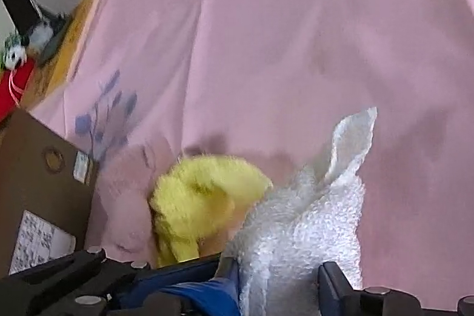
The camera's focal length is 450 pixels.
| proximity winner the yellow toy at (203, 195) vs the brown cardboard box at (32, 182) | the yellow toy |
| the yellow toy at (203, 195) width estimate | 7.4 cm |
| camera depth of the pink plush at (119, 225) | 26.2 cm |
